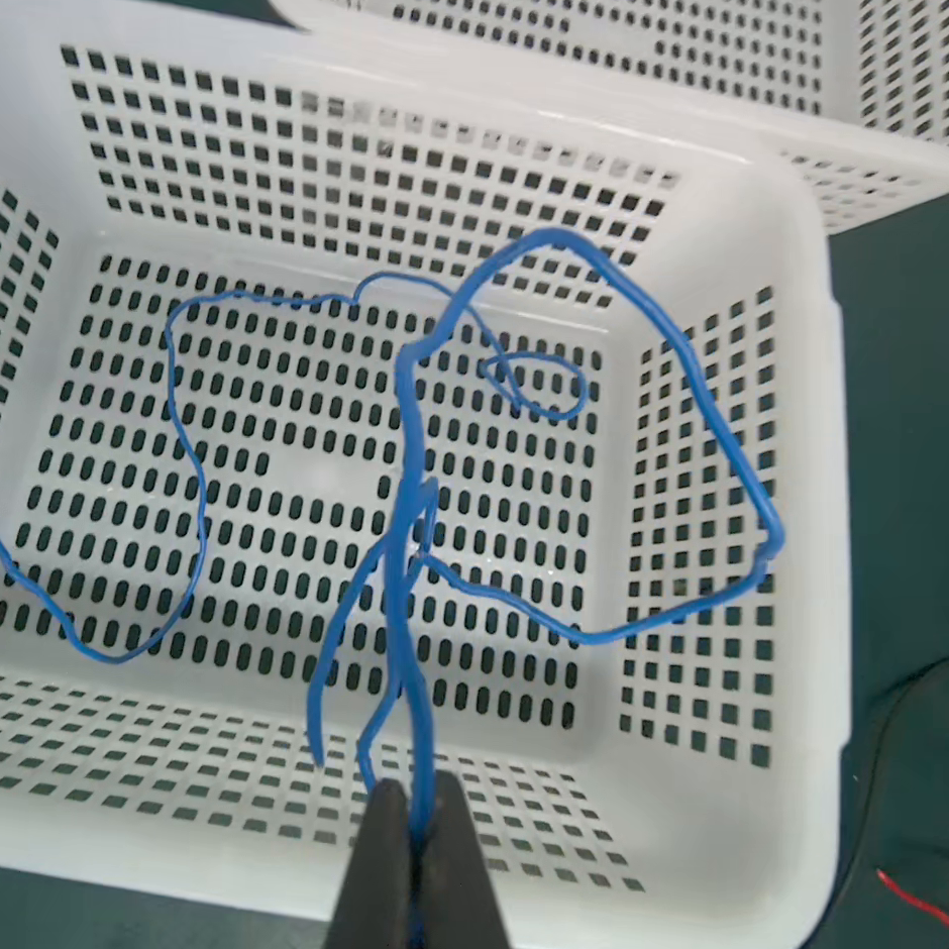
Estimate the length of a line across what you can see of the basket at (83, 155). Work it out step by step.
Real size ~ 26.3 cm
Edge pixels: (200, 900), (352, 52)
Apparent size = sqrt((352 - 200)**2 + (900 - 52)**2) = 862 px
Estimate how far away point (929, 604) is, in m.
0.327
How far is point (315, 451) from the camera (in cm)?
31.5
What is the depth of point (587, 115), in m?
0.258
